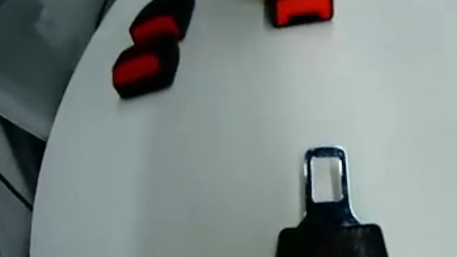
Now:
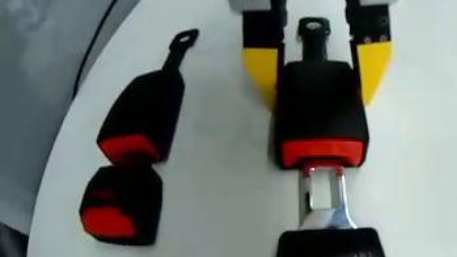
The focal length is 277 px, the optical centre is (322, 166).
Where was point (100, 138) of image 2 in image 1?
[132, 27]
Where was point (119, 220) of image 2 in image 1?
[147, 62]
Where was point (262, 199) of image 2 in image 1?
[257, 48]
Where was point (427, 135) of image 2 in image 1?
[380, 10]
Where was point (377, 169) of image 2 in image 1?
[342, 27]
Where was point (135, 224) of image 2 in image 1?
[160, 65]
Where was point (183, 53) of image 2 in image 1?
out of view
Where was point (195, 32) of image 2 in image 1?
out of view
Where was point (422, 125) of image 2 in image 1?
[376, 5]
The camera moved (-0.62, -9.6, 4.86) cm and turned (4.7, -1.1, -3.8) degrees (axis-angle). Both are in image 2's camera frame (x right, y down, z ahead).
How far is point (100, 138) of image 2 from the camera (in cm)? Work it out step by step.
Match in image 1: (132, 27)
Lens distortion: too large to triangulate
Depth by eye ≈ 13.6 cm
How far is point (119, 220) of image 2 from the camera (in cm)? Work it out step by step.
Match in image 1: (147, 62)
Lens distortion: too large to triangulate
Depth by eye ≈ 11.9 cm
